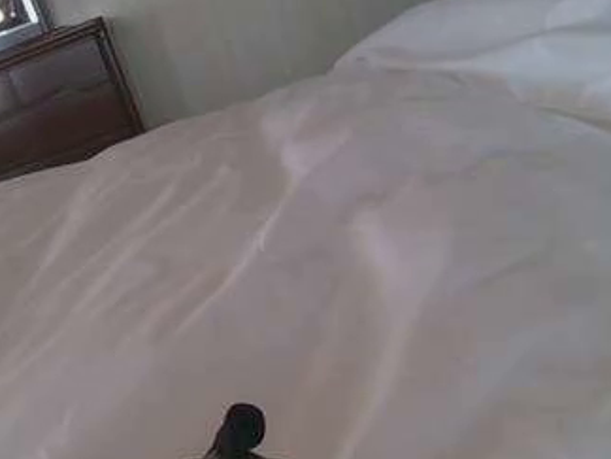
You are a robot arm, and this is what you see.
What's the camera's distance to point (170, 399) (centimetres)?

38.9 centimetres.

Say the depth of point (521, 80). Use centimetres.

80.4 centimetres.

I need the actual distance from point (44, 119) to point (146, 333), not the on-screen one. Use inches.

98.3 inches.

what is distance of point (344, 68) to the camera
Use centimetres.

136.1 centimetres.

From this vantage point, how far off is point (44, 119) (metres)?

2.754 metres.

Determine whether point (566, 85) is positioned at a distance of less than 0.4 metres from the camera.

No.

